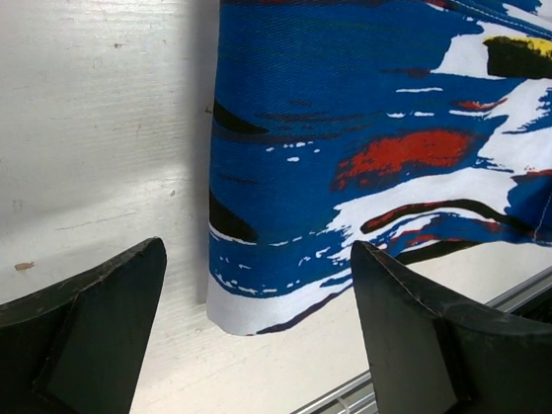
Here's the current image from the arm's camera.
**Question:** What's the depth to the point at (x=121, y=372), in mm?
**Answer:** Somewhere near 110 millimeters.

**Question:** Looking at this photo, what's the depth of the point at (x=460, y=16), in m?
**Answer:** Roughly 0.205 meters from the viewpoint.

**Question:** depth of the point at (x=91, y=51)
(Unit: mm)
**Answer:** The camera is 147 millimeters from the point at (x=91, y=51).

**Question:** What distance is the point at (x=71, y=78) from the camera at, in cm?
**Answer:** Estimated at 14.7 centimeters.

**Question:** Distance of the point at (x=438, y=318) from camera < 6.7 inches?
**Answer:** yes

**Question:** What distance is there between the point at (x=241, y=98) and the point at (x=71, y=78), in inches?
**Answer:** It comes to 2.6 inches.

